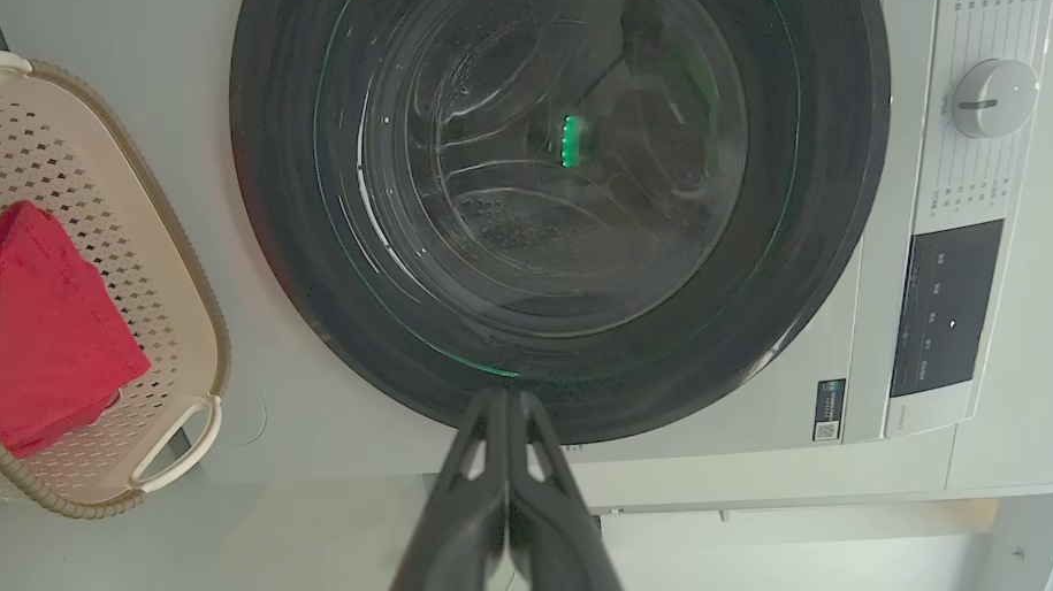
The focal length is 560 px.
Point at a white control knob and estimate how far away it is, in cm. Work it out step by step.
Position in the image: (997, 97)
Opposite edges: (948, 98), (1036, 98)
Size in the image = 1036 - 948 = 88 px
Real size ≈ 6.2 cm
Depth = focal length * real size / size in the image = 560 * 6.2 / 88 = 39.5 cm
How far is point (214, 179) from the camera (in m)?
0.458
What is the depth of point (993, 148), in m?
0.436
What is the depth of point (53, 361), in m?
0.362
